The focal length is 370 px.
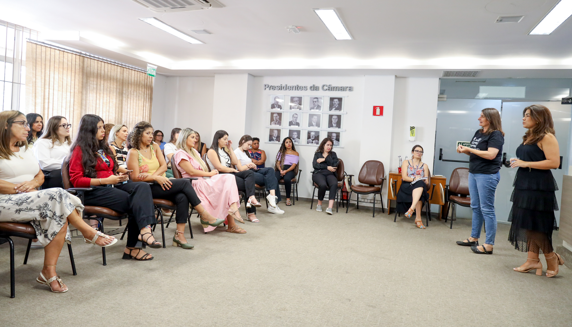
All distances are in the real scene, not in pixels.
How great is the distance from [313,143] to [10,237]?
6.01 meters

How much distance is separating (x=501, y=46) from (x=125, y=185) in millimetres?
5519

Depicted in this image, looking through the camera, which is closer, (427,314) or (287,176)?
(427,314)

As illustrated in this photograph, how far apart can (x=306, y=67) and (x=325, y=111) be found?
109 cm

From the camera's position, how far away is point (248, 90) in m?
8.20

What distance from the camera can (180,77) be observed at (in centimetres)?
908

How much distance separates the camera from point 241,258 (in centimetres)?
369

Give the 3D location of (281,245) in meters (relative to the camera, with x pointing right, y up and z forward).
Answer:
(-0.05, -0.96, 4.28)

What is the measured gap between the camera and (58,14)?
525 cm

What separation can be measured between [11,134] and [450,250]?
15.1 feet

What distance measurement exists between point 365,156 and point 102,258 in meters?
5.37

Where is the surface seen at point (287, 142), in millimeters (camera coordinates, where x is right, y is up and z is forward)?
(22, 438, 7711)

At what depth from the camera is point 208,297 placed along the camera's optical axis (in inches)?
106

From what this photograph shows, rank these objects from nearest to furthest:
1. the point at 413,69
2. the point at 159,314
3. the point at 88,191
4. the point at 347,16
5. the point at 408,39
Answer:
the point at 159,314, the point at 88,191, the point at 347,16, the point at 408,39, the point at 413,69

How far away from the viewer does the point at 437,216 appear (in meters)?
6.93

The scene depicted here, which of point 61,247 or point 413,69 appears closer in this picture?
point 61,247

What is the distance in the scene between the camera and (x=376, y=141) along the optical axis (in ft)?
24.4

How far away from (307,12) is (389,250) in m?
3.09

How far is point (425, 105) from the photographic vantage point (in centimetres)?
730

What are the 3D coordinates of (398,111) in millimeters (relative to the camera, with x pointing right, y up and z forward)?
(2280, 1048, 7477)

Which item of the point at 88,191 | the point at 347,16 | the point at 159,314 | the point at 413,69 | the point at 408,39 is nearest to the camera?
the point at 159,314

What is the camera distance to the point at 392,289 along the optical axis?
3.09 metres

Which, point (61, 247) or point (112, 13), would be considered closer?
point (61, 247)
